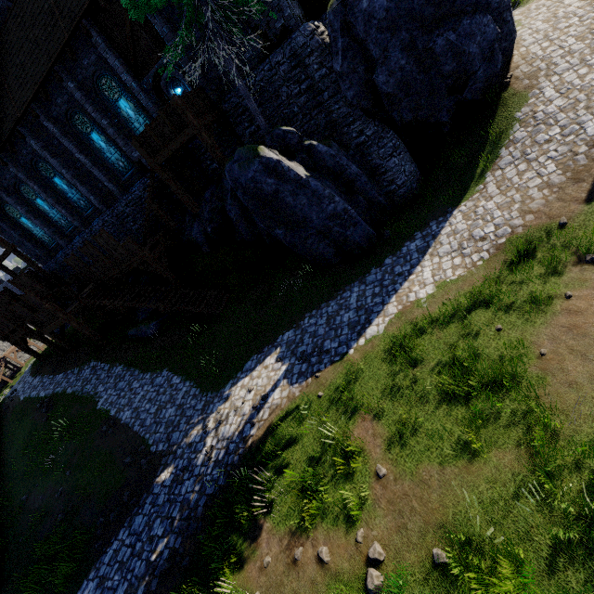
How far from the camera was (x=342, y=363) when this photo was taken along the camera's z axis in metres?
9.57

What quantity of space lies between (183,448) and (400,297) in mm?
9678

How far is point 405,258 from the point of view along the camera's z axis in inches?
450

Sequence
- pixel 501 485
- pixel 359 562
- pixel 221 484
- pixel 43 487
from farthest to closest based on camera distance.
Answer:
pixel 43 487
pixel 221 484
pixel 359 562
pixel 501 485

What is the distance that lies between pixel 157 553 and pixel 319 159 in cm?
1479

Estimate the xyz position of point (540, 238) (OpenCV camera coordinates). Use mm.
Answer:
(6768, -1611, 8250)

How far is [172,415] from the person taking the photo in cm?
1274

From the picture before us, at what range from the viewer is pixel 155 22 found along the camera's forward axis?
41.7ft

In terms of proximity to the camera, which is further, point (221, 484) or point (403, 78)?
point (403, 78)

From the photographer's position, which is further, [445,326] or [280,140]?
[280,140]

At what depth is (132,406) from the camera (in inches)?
563

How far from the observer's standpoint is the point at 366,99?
1212cm

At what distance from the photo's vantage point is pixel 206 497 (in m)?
8.95

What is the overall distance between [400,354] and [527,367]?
2.92 m

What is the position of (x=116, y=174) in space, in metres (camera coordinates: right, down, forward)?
(-11.17, -7.55, 18.38)

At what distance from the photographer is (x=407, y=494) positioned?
6.09 metres

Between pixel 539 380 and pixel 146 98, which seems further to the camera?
pixel 146 98

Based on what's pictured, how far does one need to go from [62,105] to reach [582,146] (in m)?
23.2

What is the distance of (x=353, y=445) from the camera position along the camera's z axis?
746 centimetres

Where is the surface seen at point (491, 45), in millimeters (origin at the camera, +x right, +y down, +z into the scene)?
(7171, -9293, 10953)

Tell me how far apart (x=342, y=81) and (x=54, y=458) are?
21.9 m

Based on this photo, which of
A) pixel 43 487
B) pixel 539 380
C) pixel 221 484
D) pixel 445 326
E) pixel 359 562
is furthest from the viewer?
pixel 43 487

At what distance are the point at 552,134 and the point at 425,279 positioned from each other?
6295 millimetres
